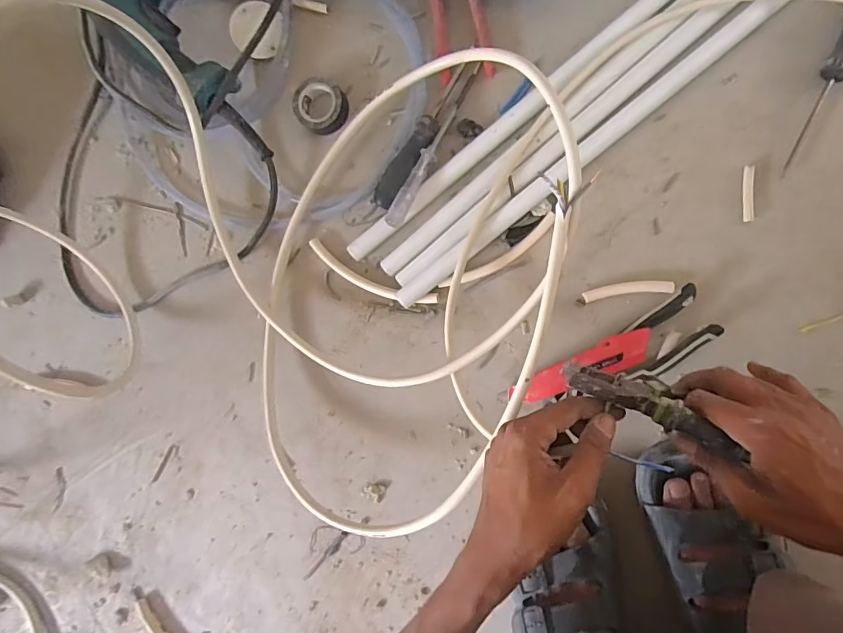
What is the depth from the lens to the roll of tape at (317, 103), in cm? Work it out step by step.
Edge pixels: (292, 106), (349, 107)
Physical span parallel to the image plane ≈ 6.3 cm
Span in pixels = √((349 - 292)² + (107 - 106)²) = 57 px
Focal length ≈ 480 px
Depth = focal length × physical span / span in pixels = 480 × 6.3 / 57 = 53.1 cm
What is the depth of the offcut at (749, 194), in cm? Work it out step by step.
Edge pixels: (748, 165), (748, 222)
Physical span parallel to the image plane ≈ 5.5 cm
Span in pixels = 222 - 165 = 57 px
Depth = focal length × physical span / span in pixels = 480 × 5.5 / 57 = 46.3 cm
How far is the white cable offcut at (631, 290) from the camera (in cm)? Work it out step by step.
Edge pixels: (580, 296), (675, 284)
Physical span parallel to the image plane ≈ 9.5 cm
Span in pixels = √((675 - 580)² + (296 - 284)²) = 96 px
Depth = focal length × physical span / span in pixels = 480 × 9.5 / 96 = 47.5 cm
